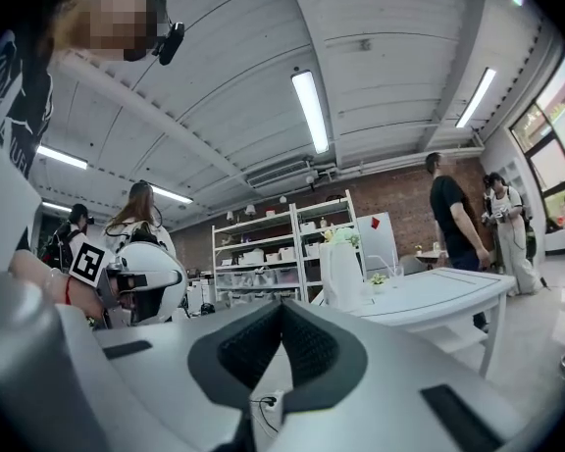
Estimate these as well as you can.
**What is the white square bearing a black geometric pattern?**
It is a printed fiducial marker.

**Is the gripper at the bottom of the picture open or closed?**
It appears to be open.

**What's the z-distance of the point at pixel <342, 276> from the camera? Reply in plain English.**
The point at pixel <342, 276> has a depth from the camera of 1.6ft.

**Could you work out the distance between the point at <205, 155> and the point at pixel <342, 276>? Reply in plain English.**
A string stretched from the point at <205, 155> to the point at pixel <342, 276> would measure 7.9ft.

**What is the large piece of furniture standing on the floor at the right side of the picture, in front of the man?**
It is a white table.

